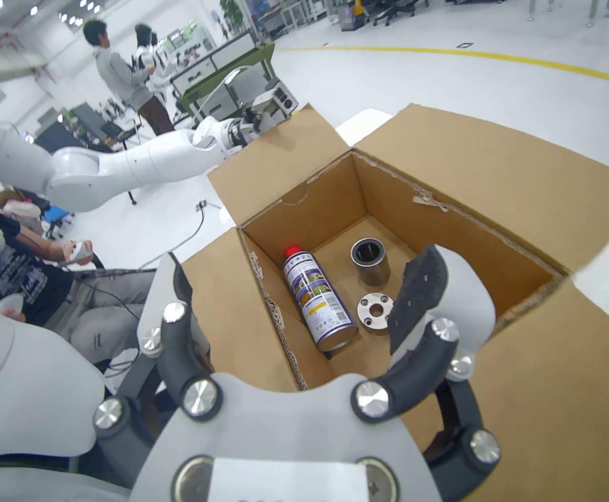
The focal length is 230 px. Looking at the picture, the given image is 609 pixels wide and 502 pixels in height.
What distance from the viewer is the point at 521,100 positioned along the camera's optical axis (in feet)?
4.40

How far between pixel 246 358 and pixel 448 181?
29.4 centimetres

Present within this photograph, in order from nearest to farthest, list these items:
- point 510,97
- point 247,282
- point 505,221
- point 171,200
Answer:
point 505,221, point 247,282, point 510,97, point 171,200

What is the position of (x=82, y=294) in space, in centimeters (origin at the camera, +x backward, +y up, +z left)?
(-75.7, -19.3, 78.1)

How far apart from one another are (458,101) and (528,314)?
203.5cm

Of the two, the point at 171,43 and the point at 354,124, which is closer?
the point at 354,124

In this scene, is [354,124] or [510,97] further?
[510,97]

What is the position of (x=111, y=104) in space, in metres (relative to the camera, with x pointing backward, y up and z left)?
(-4.196, 2.695, 3.768)

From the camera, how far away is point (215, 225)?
1806 mm

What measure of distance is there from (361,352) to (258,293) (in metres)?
0.18

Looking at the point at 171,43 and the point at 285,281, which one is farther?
the point at 171,43

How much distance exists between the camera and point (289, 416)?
55 millimetres

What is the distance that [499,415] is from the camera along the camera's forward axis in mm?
135

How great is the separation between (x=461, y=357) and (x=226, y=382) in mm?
73

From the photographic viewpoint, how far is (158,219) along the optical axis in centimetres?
225.1

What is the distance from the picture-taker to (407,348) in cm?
7.5

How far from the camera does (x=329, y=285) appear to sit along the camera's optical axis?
1.188 ft

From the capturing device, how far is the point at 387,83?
2.11 metres

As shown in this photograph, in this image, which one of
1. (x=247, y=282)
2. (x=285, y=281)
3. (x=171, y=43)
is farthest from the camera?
(x=171, y=43)

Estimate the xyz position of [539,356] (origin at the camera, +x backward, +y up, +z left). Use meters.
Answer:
(-0.142, -0.081, -0.165)

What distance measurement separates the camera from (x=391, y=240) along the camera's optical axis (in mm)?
420

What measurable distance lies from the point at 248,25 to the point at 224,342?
6009 millimetres

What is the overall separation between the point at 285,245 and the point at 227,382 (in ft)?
1.31
